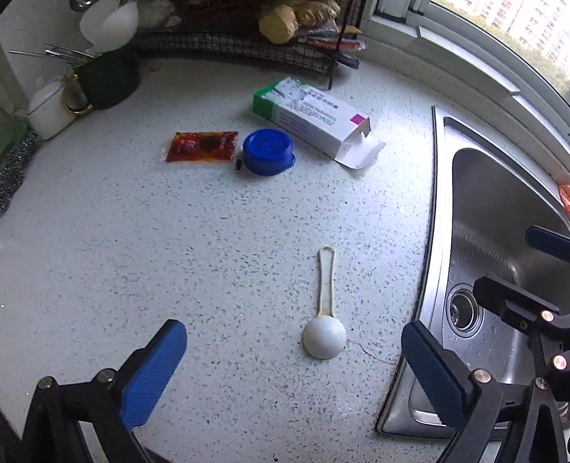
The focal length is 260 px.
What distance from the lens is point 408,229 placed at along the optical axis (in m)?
0.20

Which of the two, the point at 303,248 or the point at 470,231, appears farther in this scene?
the point at 470,231

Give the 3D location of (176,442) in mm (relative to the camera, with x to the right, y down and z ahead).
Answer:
(-80, 149, 121)

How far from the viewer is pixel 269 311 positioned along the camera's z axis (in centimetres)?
16.9

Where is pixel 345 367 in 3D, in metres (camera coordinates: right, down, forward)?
(0.042, 0.094, 0.154)

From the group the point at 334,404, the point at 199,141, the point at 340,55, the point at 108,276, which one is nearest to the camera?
the point at 334,404

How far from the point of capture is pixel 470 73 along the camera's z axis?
268mm

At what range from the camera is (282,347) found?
0.522 feet

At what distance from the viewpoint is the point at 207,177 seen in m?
0.21

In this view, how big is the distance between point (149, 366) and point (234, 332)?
0.312ft

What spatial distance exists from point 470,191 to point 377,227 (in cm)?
28.5

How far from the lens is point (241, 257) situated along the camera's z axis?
0.18m

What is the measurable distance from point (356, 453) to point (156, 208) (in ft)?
0.83

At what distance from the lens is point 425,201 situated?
221 millimetres

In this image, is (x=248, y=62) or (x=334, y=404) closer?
(x=334, y=404)

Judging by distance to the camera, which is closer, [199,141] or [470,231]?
[199,141]

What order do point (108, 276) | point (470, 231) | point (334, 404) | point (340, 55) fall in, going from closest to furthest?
point (334, 404), point (108, 276), point (340, 55), point (470, 231)

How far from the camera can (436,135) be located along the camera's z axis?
265 mm

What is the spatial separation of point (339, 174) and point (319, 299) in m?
0.12

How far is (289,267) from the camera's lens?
0.18 metres

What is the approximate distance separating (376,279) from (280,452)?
15.0 cm

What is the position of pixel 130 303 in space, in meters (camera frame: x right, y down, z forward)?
(-0.119, 0.054, 0.162)

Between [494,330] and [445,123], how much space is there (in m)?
0.41
